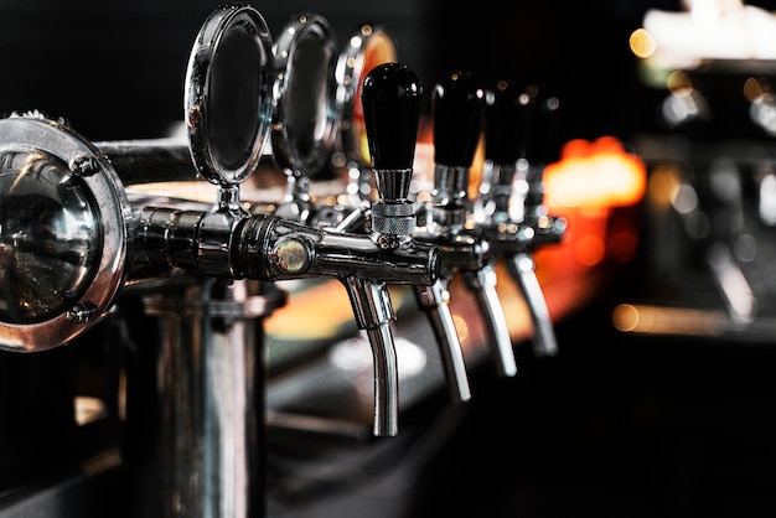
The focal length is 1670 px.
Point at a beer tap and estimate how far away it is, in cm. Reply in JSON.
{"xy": [299, 260], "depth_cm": 91.4}
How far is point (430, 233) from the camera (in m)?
1.040
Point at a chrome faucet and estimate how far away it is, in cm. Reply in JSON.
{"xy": [458, 229], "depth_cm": 103.4}
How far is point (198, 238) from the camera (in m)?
0.932
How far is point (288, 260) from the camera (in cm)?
90.9
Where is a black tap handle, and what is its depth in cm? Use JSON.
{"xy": [392, 115], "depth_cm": 90.3}
